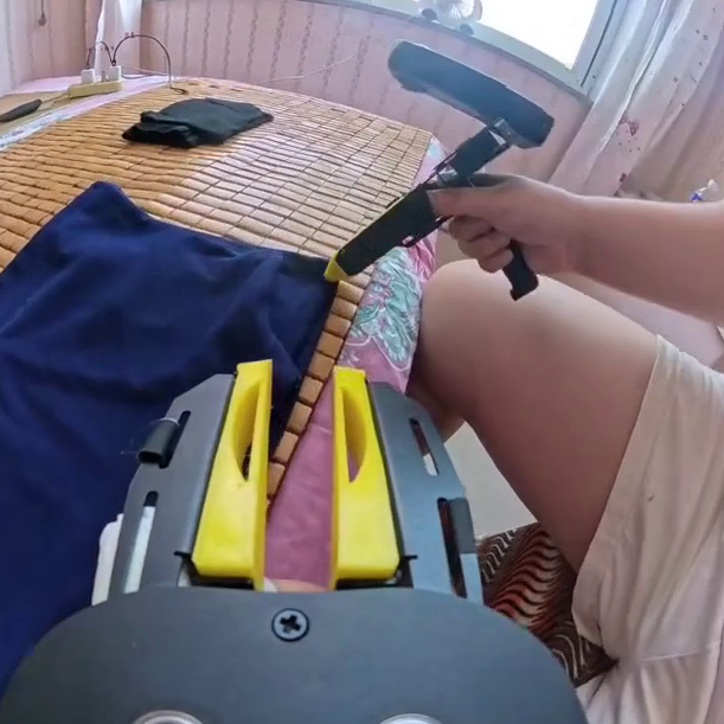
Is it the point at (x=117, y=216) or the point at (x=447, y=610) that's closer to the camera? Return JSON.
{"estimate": "point at (x=447, y=610)"}

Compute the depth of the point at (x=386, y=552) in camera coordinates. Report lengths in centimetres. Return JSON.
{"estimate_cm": 6.4}

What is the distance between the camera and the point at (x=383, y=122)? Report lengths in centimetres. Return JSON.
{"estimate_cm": 83.0}

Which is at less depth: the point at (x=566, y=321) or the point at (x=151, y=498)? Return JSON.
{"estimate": "point at (x=151, y=498)"}

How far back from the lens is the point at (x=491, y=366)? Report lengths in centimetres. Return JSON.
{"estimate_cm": 31.2}

